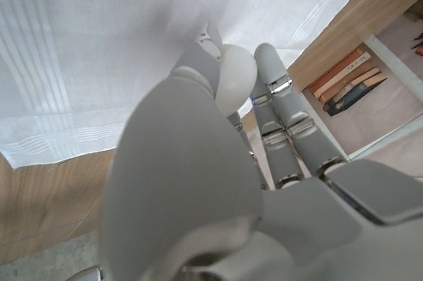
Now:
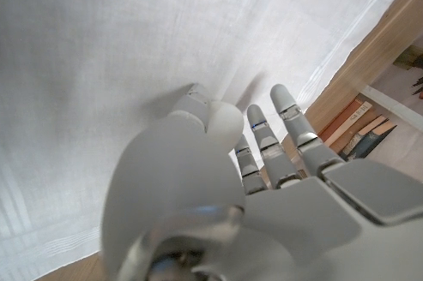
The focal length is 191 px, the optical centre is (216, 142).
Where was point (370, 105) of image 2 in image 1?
[369, 56]
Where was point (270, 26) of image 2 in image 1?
out of view
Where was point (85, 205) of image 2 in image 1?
[107, 101]
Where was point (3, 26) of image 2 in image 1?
out of view
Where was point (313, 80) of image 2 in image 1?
[312, 18]
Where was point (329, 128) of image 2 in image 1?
[326, 75]
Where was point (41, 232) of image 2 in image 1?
[75, 117]
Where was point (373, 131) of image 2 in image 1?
[364, 82]
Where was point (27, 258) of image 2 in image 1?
[64, 137]
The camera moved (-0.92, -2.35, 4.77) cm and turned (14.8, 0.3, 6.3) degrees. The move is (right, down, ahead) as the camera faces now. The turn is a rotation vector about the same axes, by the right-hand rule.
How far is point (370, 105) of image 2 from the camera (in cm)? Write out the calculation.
In image 1: (369, 56)
Lens distortion: small, but non-square pixels can throw off triangulation
Depth by eye ≈ 39.0 cm
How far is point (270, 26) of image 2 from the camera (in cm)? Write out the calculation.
In image 1: out of view, so can't triangulate
Depth by eye ≈ 14.5 cm
